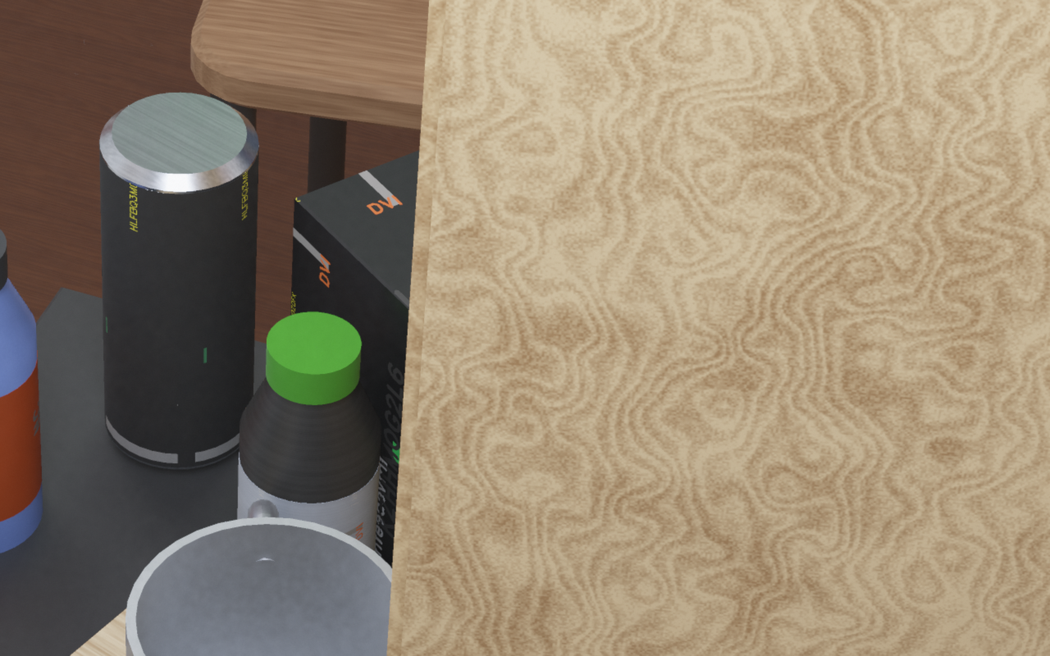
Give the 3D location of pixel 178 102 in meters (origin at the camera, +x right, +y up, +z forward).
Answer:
(-0.117, 0.076, 1.056)

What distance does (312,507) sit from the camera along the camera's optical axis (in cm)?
100.5

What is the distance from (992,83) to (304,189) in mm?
1906

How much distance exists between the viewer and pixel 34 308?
2.359 m

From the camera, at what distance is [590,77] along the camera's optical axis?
611mm

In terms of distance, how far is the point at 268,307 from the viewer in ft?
7.811

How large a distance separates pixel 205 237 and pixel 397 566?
1.156 ft

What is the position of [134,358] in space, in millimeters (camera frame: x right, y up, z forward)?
(-135, -11, 1079)

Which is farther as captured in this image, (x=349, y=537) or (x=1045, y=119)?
(x=349, y=537)

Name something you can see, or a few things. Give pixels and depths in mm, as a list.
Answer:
- can (178, 277): 1050 mm

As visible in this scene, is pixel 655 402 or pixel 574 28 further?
pixel 655 402

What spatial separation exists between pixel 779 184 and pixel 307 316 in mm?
393

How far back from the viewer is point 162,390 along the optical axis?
1.084 meters

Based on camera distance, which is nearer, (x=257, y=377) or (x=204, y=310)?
(x=204, y=310)

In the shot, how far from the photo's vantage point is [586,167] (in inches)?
24.64

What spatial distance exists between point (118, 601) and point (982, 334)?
48.6 centimetres

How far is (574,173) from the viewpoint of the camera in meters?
0.627

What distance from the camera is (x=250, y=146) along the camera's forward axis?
1043mm
